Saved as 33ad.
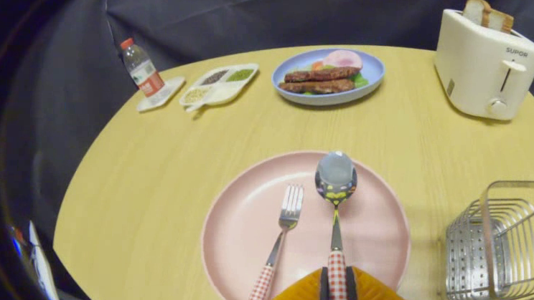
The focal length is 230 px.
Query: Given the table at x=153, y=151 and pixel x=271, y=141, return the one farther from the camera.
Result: The table at x=153, y=151.
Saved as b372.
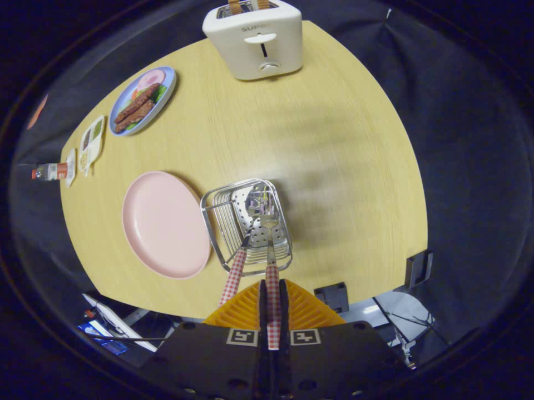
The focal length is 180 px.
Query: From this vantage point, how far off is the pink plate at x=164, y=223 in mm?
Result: 279 mm.
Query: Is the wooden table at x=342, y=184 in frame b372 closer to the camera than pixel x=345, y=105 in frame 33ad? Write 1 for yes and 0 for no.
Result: 1
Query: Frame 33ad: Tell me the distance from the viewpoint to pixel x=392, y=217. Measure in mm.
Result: 180 mm.
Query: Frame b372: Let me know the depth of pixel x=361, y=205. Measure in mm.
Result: 238 mm.
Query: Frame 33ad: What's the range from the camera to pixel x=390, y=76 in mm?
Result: 379 mm.
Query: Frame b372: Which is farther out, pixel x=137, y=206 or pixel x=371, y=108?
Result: Pixel x=137, y=206.
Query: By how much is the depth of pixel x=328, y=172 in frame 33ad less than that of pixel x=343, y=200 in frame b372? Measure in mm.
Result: 65 mm.
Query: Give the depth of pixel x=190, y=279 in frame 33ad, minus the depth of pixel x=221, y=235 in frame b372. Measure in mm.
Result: -60 mm.
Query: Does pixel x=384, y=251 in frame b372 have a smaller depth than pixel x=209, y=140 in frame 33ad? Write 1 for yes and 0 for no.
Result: 1
